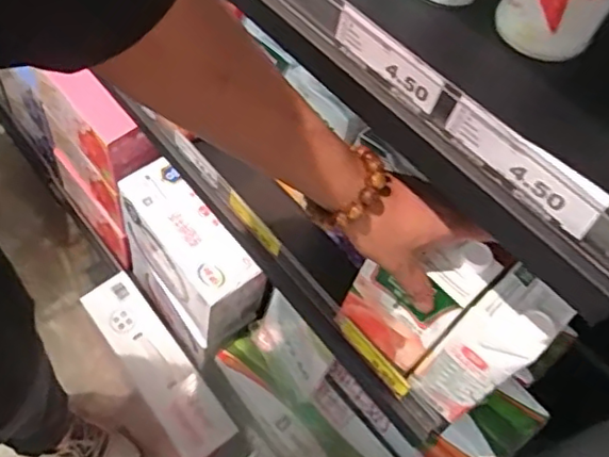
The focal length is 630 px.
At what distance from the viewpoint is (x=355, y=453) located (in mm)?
1009

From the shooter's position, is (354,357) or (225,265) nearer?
(354,357)

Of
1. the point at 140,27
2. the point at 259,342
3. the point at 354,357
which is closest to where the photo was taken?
the point at 140,27

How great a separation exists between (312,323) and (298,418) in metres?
0.331

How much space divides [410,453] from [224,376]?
306mm

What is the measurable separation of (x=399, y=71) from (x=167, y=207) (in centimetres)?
63.0

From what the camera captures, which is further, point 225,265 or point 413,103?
point 225,265

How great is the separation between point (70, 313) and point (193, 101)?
3.577 ft

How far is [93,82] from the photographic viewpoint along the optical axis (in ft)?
3.024

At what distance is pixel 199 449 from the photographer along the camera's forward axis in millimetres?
1044

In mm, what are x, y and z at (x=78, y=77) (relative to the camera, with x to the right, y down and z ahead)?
(-353, -235, 921)

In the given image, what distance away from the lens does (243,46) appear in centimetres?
40.8

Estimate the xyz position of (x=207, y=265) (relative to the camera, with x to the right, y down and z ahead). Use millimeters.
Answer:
(-150, 56, 950)

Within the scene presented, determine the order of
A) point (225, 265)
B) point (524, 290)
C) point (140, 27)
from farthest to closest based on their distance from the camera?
1. point (225, 265)
2. point (524, 290)
3. point (140, 27)

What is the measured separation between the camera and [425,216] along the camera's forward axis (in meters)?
0.506

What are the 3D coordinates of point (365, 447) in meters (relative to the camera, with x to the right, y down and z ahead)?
(0.087, 0.330, 1.019)

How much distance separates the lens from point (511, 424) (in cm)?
85.5

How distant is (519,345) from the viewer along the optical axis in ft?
1.771

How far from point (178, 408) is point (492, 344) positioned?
2.195 ft

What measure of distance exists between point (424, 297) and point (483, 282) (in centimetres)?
5.3

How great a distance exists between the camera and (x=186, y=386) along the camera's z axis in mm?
1096

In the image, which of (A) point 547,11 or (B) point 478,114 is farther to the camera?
(A) point 547,11

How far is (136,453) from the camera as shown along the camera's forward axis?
1.208 meters
